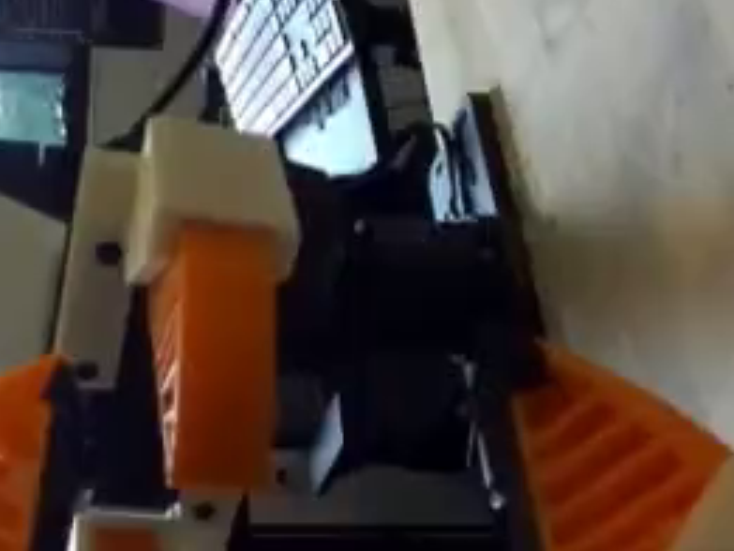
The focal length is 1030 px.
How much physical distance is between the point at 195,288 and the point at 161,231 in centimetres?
1.7

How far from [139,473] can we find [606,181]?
8.25 inches

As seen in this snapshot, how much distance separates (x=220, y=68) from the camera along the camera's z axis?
1228mm

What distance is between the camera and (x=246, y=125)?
1159 mm

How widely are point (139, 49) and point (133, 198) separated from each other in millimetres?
2409

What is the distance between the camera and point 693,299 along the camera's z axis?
13.67 inches

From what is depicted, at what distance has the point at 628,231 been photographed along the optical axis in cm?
38.8

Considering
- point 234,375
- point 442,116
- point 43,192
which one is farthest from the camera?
point 442,116

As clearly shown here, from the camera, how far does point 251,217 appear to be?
217 millimetres

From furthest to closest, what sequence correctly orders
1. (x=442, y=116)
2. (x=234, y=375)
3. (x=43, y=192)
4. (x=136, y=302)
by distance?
(x=442, y=116) > (x=43, y=192) > (x=136, y=302) > (x=234, y=375)

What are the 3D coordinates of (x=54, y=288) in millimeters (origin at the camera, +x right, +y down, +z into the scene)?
(-96, 4, 308)

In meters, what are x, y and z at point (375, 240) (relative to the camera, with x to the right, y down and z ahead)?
(0.003, -0.015, 0.462)

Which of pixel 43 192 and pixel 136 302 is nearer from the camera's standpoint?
pixel 136 302

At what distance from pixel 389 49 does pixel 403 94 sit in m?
0.038

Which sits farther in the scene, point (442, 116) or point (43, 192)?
point (442, 116)

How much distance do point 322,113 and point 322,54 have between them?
60 mm

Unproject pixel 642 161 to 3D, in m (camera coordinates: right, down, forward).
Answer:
(0.097, -0.040, 0.384)

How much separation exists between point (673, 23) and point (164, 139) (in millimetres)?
207

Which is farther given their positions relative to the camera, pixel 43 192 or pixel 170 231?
pixel 43 192

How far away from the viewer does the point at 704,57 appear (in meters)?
0.353

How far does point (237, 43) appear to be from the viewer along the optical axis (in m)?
1.111

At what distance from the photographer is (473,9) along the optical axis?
1.802ft

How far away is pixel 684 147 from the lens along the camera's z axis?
35.9cm
